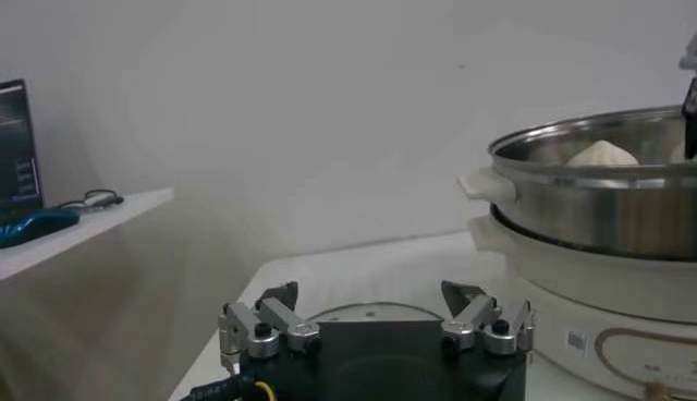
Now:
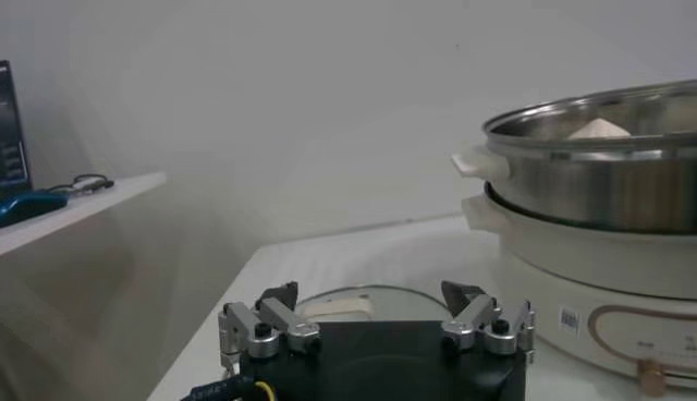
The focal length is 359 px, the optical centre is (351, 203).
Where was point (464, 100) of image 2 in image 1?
[468, 118]
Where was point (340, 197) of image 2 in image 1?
[345, 213]
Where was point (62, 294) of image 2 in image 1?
[68, 308]
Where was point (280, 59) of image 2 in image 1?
[287, 78]
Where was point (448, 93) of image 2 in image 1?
[452, 111]
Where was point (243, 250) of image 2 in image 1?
[248, 264]
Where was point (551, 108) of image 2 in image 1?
[555, 129]
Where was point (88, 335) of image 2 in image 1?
[93, 348]
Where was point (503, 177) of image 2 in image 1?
[509, 199]
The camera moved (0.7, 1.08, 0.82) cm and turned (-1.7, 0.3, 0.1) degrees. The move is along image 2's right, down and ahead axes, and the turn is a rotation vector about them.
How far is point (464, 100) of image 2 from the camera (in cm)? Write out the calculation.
In image 1: (468, 118)
Lens distortion: small
Without the rotation = (468, 118) rotated by (1.7, -0.3, -0.1) degrees = (467, 107)
Parallax in y = 107 - 100 = 7 px, too small to triangulate
Estimated depth ≈ 67.6 cm
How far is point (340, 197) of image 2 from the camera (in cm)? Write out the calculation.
In image 1: (345, 213)
Lens distortion: small
Without the rotation = (345, 213) rotated by (1.7, -0.3, -0.1) degrees = (343, 202)
Parallax in y = 202 - 197 = 5 px, too small to triangulate
Estimated depth ≈ 75.6 cm
